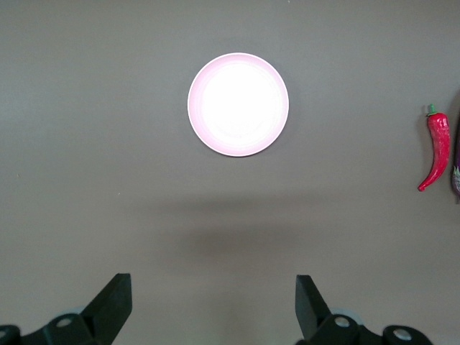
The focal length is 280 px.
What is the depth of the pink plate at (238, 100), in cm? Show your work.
Actual size ~ 19.6 cm
Edges: (202, 140), (274, 68)
Size in pixels = sqrt((274 - 202)**2 + (140 - 68)**2) = 102 px
Distance from the camera = focal length * actual size / size in pixels = 280 * 19.6 / 102 = 53.8 cm
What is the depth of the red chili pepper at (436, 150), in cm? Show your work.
Actual size ~ 14.1 cm
Edges: (432, 182), (441, 112)
Size in pixels = sqrt((441 - 432)**2 + (182 - 112)**2) = 71 px
Distance from the camera = focal length * actual size / size in pixels = 280 * 14.1 / 71 = 55.6 cm
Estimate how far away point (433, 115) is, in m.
0.548
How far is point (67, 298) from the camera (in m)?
0.636
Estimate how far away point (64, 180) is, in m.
0.594
